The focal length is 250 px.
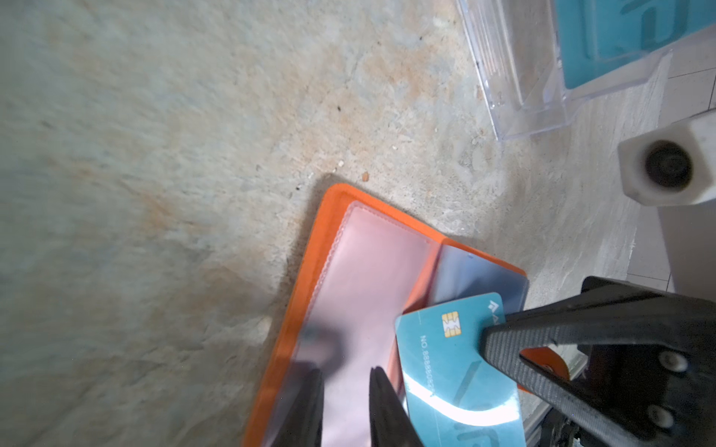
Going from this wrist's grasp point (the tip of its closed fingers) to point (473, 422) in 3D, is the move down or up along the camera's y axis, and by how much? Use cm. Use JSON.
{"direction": "down", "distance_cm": 3.5}

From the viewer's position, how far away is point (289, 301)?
8.7 cm

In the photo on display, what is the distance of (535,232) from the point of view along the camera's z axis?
20.1cm

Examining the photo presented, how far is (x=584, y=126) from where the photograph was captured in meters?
0.227

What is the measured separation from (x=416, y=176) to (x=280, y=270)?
7.2 centimetres

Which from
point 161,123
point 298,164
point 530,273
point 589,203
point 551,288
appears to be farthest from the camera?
point 589,203

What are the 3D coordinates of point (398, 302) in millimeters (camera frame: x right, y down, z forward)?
(24, 28, 114)

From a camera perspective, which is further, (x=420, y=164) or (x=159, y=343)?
(x=420, y=164)

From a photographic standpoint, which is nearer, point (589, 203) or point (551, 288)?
point (551, 288)

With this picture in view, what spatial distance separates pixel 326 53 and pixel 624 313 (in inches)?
5.90

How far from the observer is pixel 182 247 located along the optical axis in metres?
0.068

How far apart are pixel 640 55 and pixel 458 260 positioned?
0.119 metres

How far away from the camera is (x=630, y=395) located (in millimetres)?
108

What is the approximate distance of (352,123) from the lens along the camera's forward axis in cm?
9.3

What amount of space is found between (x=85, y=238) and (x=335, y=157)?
71 mm

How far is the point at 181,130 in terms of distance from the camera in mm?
65

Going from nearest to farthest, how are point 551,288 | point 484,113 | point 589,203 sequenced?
point 484,113
point 551,288
point 589,203

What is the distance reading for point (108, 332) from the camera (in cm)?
6.2

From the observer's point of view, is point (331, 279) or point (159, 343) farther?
point (331, 279)

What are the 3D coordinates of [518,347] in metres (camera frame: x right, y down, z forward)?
(0.080, 0.047, 0.115)

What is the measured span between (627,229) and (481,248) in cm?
43.4

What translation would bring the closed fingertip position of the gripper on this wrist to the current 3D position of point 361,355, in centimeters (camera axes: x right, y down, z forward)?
(0.8, -0.4, 1.3)

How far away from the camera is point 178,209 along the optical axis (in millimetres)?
67

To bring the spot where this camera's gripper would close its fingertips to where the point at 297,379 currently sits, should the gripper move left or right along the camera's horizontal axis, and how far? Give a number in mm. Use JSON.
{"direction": "left", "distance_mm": 17}

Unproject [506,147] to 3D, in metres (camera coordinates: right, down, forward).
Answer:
(0.102, -0.053, 0.157)

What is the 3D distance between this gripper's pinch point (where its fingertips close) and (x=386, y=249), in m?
0.051

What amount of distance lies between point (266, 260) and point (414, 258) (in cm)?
6.6
